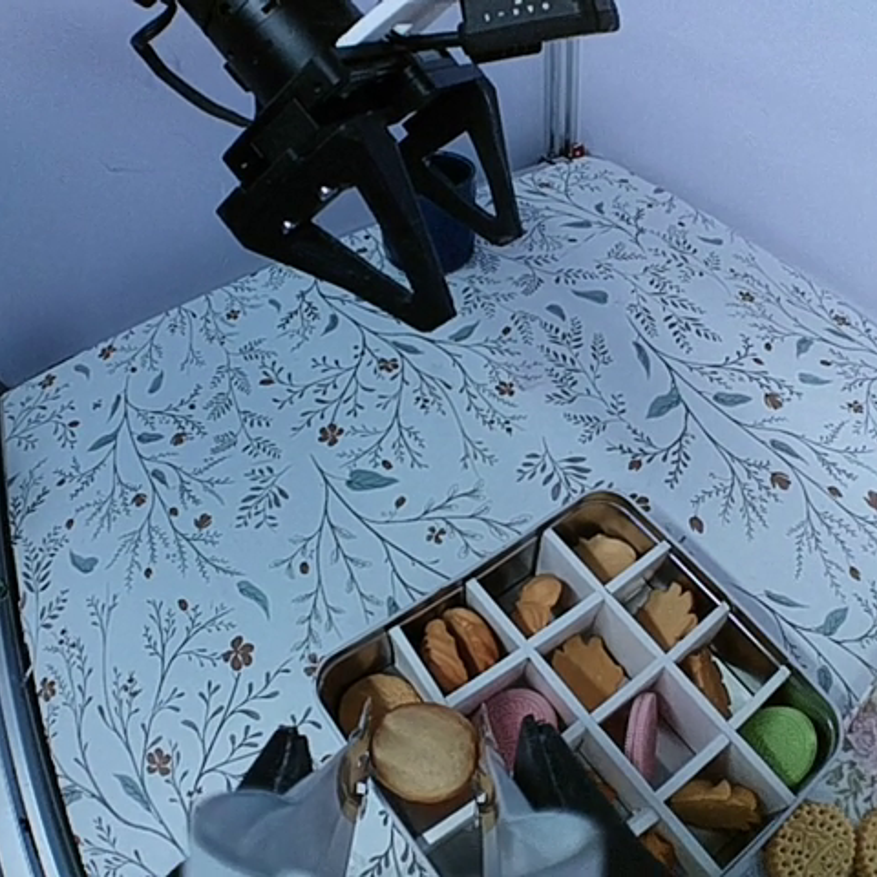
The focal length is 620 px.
Prompt: If a wipe transition reveals the image starting from the left edge, is the gripper revealed after or before the round tan cookie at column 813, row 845?
Response: before

Prompt: If the round tan cookie is the target, is a leftward correction in the camera view the wrong move?
Response: yes

